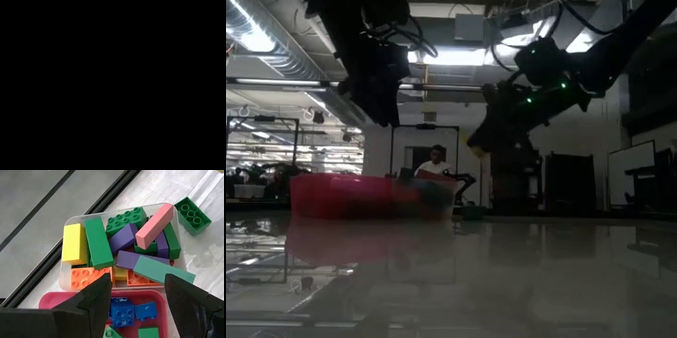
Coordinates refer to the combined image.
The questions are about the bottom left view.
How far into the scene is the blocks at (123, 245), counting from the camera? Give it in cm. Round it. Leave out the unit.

22

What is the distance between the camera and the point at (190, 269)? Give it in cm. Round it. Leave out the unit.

25

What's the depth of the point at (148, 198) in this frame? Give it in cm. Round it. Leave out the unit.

31

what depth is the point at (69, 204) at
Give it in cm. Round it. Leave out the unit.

153

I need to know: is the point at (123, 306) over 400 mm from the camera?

no

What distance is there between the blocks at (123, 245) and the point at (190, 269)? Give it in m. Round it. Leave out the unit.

0.13

